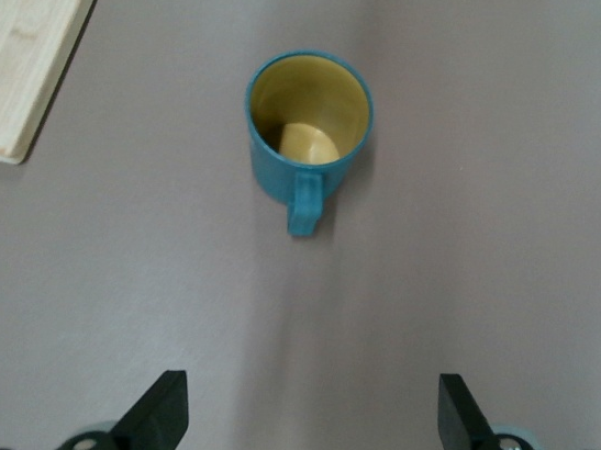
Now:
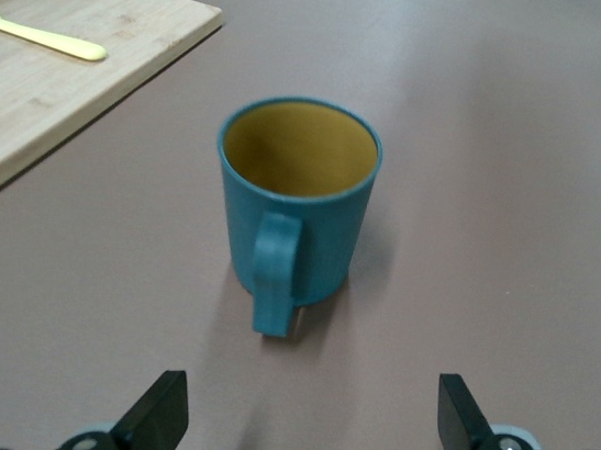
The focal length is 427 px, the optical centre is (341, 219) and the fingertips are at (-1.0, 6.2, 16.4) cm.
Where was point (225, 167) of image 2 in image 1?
[256, 139]
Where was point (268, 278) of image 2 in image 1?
[304, 217]
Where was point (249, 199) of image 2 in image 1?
[282, 165]
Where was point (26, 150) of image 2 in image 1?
[42, 96]
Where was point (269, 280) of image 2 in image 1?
[305, 218]
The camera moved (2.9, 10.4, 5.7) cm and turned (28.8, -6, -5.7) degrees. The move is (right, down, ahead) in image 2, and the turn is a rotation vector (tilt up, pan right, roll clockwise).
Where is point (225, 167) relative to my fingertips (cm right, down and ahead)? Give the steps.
In image 1: (256, 139)
Lens distortion: small
Corrected for the turn = (256, 139) rotated by (-28.8, 6, 5.7) degrees = (298, 353)
Parallax in y = 353 - 167 = 186 px
Pixels from centre = 353 - 219 = 134 px
Depth = (focal length * move down - pixels from centre * move ahead) / parallax = (427 * 10.4 - 134 * 5.7) / 186 = (4440.8 - 763.8) / 186 = 3677 / 186 = 19.8 cm
Right of the camera = (x - centre x) * depth / focal length = (225 - 341) * 19.8 / 427 = -5.4 cm
Down from the camera = (y - centre y) * depth / focal length = (167 - 219) * 19.8 / 427 = -2.4 cm
From the fingertips = (right, down, depth) - fingertips = (-5.4, -2.4, 19.8) - (-1.0, 6.2, 16.4) = (-4.4, -8.6, 3.4) cm
Between the fingers? no
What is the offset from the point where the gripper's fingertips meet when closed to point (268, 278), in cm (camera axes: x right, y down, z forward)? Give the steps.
In image 1: (304, 217)
Lens distortion: small
Corrected for the turn = (304, 217) rotated by (-28.8, 6, 5.7) degrees = (336, 448)
Parallax in y = 448 - 278 = 170 px
Pixels from centre = 448 - 219 = 229 px
Depth = (focal length * move down - pixels from centre * move ahead) / parallax = (427 * 10.4 - 229 * 5.7) / 170 = (4440.8 - 1305.3) / 170 = 3135.5 / 170 = 18.4 cm
Right of the camera = (x - centre x) * depth / focal length = (268 - 341) * 18.4 / 427 = -3.1 cm
Down from the camera = (y - centre y) * depth / focal length = (278 - 219) * 18.4 / 427 = 2.5 cm
From the fingertips = (right, down, depth) - fingertips = (-3.1, 2.5, 18.4) - (-1.0, 6.2, 16.4) = (-2.1, -3.7, 2.0) cm
Between the fingers? no
